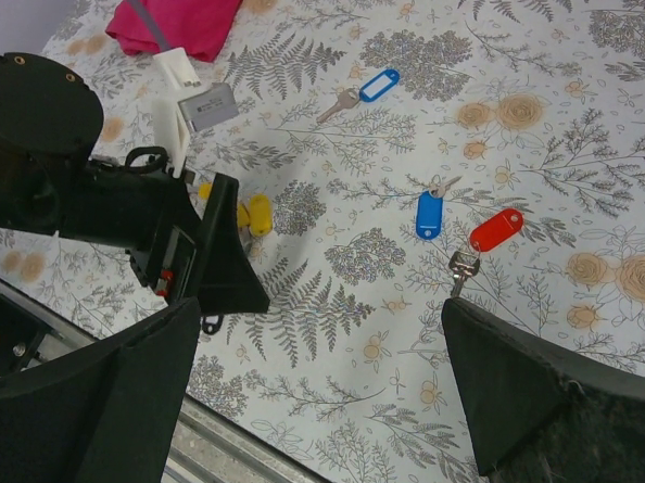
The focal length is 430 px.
To correct an aim that landed on the blue-tagged key at pixel x=387, y=79 when the red tag at pixel x=505, y=225 was the target, which way in the image should it move, right or left?
Answer: right
After a vertical cut through the gripper's center, which piece, left or right, should I keep to hold on to the blue-tagged key at pixel x=387, y=79?
Answer: right
Scrolling through this picture from its upper end, which of the blue-tagged key at pixel x=387, y=79 or the red tag at pixel x=505, y=225 do you come across first?
Answer: the blue-tagged key
